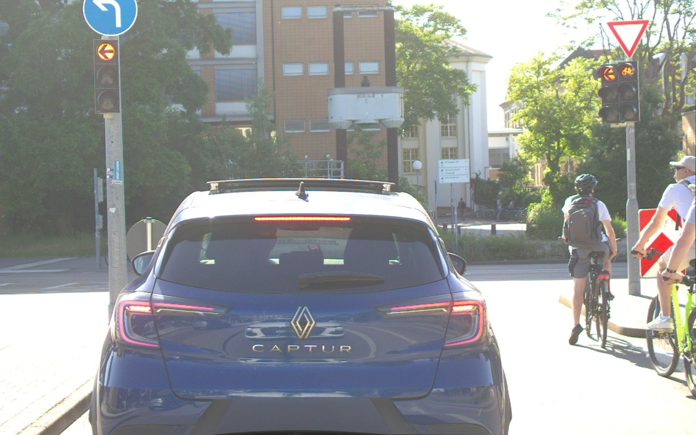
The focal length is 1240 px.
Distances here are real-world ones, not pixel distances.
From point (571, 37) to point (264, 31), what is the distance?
1977 cm

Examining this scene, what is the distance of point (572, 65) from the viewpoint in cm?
7091

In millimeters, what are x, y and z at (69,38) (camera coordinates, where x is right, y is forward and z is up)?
(-11154, 50094, 7008)

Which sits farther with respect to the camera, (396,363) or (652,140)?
(652,140)

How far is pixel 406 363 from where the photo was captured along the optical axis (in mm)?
4911

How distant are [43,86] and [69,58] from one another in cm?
154

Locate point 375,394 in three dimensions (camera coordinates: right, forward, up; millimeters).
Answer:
(115, 4822, -701)

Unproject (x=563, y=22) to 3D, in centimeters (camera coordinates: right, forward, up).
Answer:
(1257, 7160, 1092)

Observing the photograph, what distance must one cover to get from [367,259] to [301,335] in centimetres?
40

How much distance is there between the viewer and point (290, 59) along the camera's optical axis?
3127 inches

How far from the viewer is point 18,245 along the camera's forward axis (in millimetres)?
53711

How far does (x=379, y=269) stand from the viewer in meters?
4.94

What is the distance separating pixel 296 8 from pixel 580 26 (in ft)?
63.1

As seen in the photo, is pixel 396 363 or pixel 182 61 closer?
pixel 396 363

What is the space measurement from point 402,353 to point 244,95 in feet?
247

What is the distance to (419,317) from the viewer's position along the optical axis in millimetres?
4998

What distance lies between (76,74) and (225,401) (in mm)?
47932

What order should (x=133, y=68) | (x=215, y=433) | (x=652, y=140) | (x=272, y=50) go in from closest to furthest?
(x=215, y=433) < (x=652, y=140) < (x=133, y=68) < (x=272, y=50)

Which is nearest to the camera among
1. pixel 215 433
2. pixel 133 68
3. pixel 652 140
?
pixel 215 433

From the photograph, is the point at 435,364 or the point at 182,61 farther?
the point at 182,61

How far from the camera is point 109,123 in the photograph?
53014mm

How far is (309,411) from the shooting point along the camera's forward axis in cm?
483

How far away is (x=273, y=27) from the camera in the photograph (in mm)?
79338
